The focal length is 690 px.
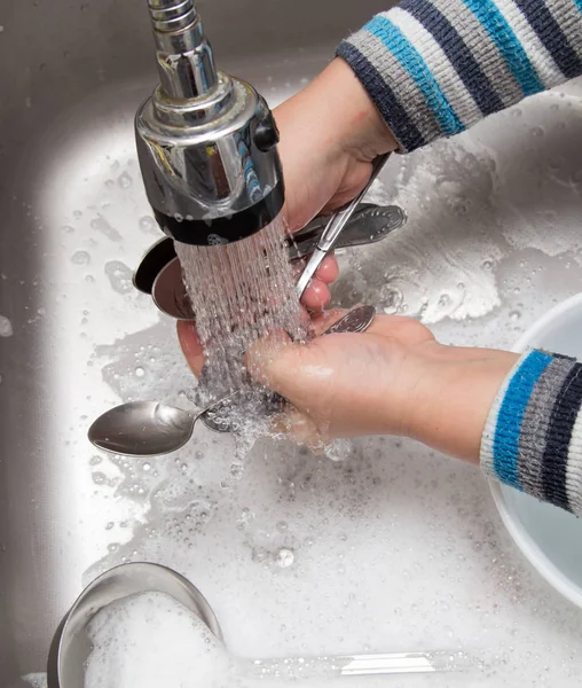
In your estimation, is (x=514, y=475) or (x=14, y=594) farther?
(x=14, y=594)

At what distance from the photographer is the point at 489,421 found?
0.43 meters

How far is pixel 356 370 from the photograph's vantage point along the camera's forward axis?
0.47 meters

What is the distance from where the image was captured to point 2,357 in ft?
1.97

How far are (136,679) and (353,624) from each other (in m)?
0.17

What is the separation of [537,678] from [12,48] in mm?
690

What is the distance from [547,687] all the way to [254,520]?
258mm

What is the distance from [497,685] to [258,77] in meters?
0.60

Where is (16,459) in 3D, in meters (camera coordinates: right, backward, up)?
(-0.23, -0.58, -0.10)

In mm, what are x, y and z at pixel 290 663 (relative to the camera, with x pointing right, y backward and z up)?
(0, -541, -250)

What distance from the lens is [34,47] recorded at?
0.63 metres

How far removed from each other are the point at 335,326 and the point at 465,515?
0.19 meters

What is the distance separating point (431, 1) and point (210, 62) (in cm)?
30

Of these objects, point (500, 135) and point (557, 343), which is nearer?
point (557, 343)

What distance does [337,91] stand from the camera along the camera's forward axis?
0.51m

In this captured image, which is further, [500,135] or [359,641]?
[500,135]

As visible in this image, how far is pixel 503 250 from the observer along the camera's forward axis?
66cm

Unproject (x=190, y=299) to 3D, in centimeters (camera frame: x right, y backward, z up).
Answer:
(-7, -50, 3)

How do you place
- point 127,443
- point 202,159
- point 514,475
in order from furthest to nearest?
point 127,443 > point 514,475 > point 202,159

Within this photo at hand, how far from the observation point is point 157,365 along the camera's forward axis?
624mm

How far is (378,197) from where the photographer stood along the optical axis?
0.68 meters

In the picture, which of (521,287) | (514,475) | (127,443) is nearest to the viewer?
(514,475)

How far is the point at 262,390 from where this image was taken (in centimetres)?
49
